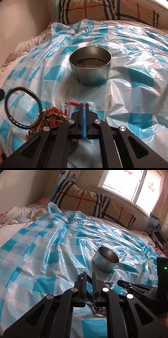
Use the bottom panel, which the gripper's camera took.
How wide is the tin @ (104, 264), for grasping purposes? Answer in cm. Format: JSON
Answer: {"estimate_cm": 8.8}
